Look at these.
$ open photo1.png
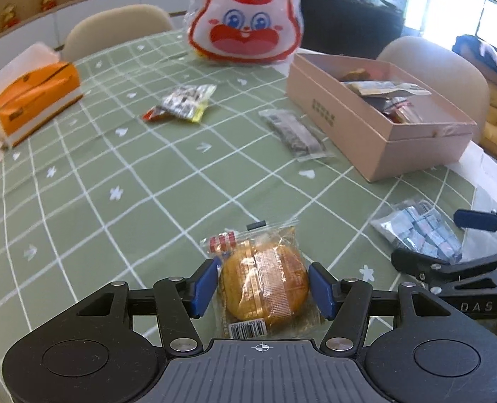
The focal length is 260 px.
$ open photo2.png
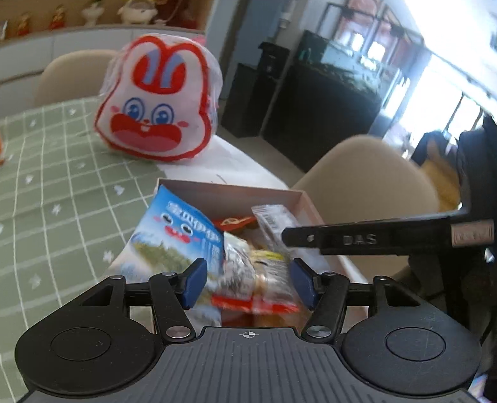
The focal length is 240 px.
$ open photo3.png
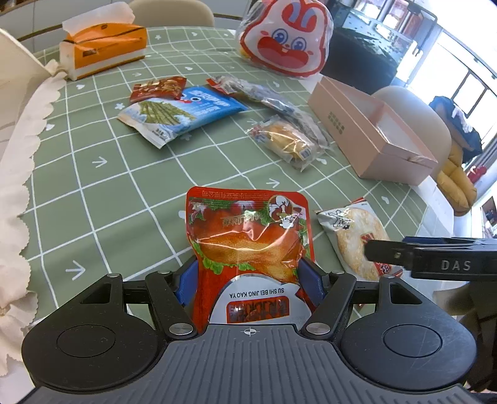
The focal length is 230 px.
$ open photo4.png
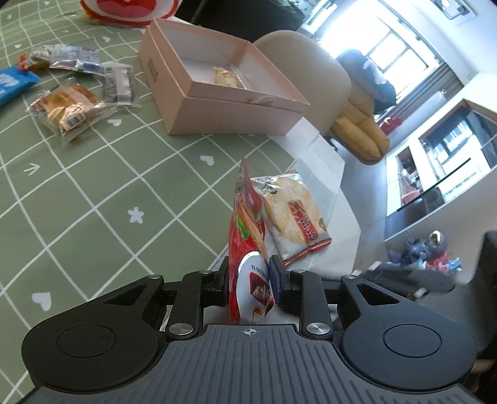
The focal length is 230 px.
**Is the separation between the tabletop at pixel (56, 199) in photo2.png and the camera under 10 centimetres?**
Nope.

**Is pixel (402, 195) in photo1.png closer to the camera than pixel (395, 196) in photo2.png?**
Yep.

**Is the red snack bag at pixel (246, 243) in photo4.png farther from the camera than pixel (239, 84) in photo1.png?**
Nope.

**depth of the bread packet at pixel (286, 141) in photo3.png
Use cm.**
26

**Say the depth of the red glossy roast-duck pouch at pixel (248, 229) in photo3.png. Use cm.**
15

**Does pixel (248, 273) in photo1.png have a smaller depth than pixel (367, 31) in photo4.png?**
Yep.

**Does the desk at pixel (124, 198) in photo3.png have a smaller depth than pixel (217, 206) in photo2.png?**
Yep.

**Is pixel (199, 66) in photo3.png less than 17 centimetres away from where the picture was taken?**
Nope.

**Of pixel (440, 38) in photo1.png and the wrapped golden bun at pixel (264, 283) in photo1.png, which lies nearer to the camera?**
wrapped golden bun at pixel (264, 283) in photo1.png

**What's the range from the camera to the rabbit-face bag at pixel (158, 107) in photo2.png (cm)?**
32

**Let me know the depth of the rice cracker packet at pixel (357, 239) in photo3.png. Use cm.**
20

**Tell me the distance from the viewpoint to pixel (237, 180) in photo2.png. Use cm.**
39

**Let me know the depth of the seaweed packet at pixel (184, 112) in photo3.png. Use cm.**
24

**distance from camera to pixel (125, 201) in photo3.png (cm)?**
18

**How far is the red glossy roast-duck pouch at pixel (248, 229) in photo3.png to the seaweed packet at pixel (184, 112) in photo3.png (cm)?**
17

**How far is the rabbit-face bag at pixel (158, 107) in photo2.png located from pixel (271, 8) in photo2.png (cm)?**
282

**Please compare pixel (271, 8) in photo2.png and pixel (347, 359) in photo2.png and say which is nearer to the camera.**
pixel (347, 359) in photo2.png

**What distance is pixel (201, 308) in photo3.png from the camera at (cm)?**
12

